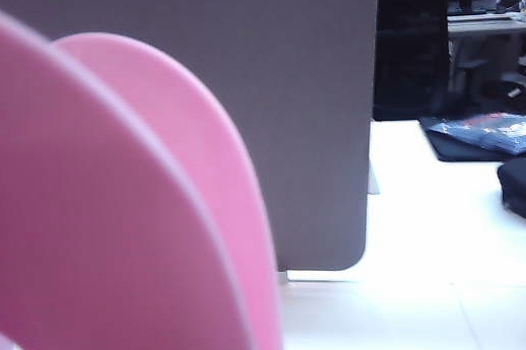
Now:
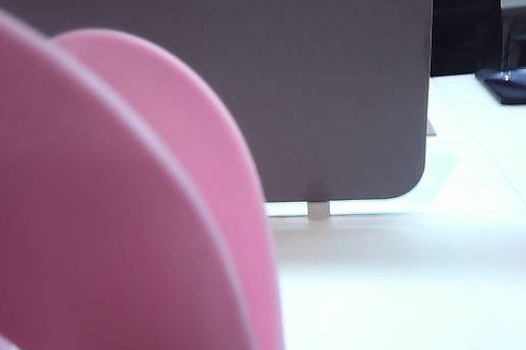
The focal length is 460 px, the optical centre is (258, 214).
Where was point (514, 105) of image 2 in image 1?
[450, 162]
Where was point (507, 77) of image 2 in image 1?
[445, 130]
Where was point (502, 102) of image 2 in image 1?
[439, 159]
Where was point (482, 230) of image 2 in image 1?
[413, 301]
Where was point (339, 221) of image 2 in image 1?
[296, 287]
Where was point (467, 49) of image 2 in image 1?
[417, 73]
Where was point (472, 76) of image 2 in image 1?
[416, 123]
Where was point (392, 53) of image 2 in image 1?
[342, 161]
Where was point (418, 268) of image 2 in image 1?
[361, 339]
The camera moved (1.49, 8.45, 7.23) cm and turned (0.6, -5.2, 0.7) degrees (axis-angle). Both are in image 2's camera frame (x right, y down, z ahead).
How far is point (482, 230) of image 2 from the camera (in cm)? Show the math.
Match in image 1: (413, 301)
Lens distortion: small
Corrected for the turn = (413, 301) rotated by (-0.6, 5.2, -0.7) degrees = (463, 307)
Parallax in y = 307 - 230 = 77 px
Pixels from centre = 307 - 214 = 93 px
Depth = (focal length · move down - pixels from centre · move ahead) / parallax = (460 · 8.45 - 93 · 7.23) / 77 = (3887 - 672.39) / 77 = 3214.61 / 77 = 41.7 cm
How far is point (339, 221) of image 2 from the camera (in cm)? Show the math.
Match in image 1: (296, 287)
Lens distortion: small
Corrected for the turn = (296, 287) rotated by (-0.6, 5.2, -0.7) degrees = (340, 292)
Parallax in y = 292 - 221 = 71 px
Pixels from centre = 292 - 214 = 78 px
Depth = (focal length · move down - pixels from centre · move ahead) / parallax = (460 · 8.45 - 78 · 7.23) / 71 = (3887 - 563.94) / 71 = 3323.06 / 71 = 46.8 cm
